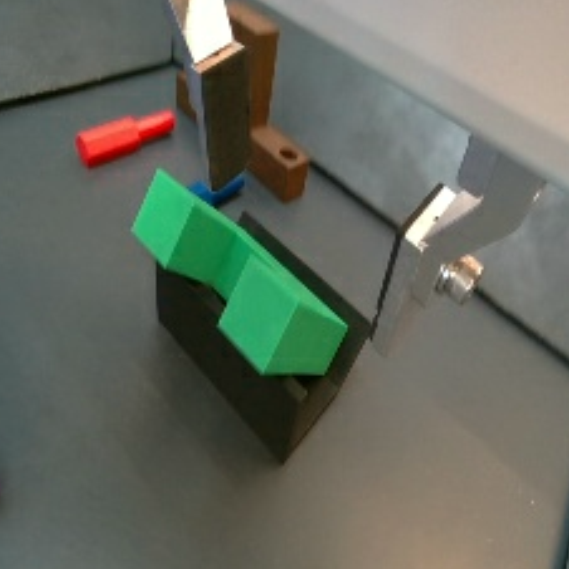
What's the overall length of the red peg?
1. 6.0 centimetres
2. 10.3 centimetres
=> 2
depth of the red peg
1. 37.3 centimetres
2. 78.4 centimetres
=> 1
